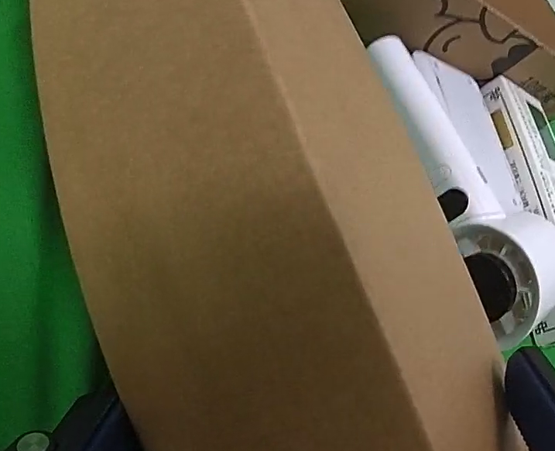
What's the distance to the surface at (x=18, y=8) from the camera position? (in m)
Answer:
0.147 meters.
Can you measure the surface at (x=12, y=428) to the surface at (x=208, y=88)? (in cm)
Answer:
9.7 centimeters.
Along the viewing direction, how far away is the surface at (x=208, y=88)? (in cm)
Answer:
8.4 centimeters.
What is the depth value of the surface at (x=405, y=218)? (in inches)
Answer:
4.1 inches.
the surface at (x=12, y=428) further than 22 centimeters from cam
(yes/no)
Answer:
No.
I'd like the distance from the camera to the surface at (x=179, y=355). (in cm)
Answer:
8.8 centimeters.
